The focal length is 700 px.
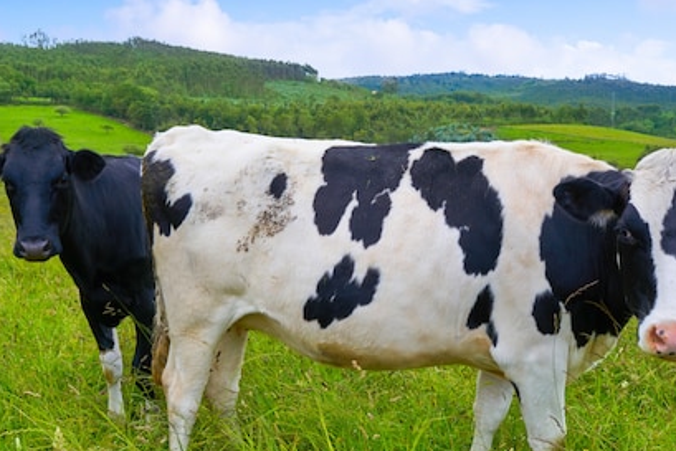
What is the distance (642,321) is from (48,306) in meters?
5.72

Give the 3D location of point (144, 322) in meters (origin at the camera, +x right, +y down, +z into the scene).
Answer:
(-1.47, 0.74, 5.29)

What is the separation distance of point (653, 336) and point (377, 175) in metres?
1.54

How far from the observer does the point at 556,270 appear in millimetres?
3288

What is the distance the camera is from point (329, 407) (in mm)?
3815

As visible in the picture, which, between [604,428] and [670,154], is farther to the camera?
[604,428]

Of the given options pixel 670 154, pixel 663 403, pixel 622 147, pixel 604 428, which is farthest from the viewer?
pixel 622 147

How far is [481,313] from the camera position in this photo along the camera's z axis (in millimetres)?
3382

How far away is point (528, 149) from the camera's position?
3.59 metres

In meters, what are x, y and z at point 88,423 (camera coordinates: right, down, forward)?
(-1.50, 1.19, 4.14)

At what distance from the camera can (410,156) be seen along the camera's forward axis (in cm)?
370

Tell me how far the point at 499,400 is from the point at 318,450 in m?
1.01

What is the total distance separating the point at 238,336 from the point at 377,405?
963mm

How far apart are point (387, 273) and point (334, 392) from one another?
3.25 ft

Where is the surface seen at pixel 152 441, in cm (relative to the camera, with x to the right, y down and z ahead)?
(-108, 126, 402)

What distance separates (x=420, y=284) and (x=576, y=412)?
1.25m

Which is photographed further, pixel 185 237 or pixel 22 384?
pixel 22 384

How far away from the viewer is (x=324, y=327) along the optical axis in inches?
141

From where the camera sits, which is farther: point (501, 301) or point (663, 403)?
point (663, 403)

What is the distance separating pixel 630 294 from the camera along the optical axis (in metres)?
3.06

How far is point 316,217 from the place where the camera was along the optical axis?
3.63 m

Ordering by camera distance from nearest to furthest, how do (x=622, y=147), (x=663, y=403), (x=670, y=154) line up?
1. (x=670, y=154)
2. (x=663, y=403)
3. (x=622, y=147)

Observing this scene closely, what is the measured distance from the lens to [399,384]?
4.71m
